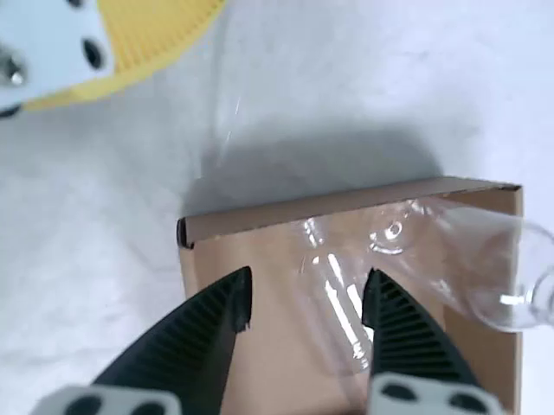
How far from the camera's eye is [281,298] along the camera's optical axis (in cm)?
22.5

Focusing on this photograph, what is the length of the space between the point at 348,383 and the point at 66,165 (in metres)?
0.205

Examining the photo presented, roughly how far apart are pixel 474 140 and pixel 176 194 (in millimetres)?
171

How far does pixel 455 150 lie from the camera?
0.227 metres

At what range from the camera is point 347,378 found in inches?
9.82

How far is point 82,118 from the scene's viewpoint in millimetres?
174

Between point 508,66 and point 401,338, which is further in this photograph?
point 508,66

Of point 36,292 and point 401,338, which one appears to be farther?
point 36,292

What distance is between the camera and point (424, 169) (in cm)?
22.5

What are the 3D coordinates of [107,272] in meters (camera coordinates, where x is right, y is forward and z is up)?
(-0.088, 0.195, -0.032)

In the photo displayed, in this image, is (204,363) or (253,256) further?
(253,256)

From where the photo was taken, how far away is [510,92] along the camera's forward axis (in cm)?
22.4

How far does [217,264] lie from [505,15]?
7.98 inches

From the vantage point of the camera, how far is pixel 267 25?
18.1cm

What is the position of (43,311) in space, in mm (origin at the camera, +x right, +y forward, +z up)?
(-118, 191, -51)

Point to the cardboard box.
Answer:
(346, 207)

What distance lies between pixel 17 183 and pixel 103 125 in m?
0.045

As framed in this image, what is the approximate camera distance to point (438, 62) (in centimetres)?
20.7
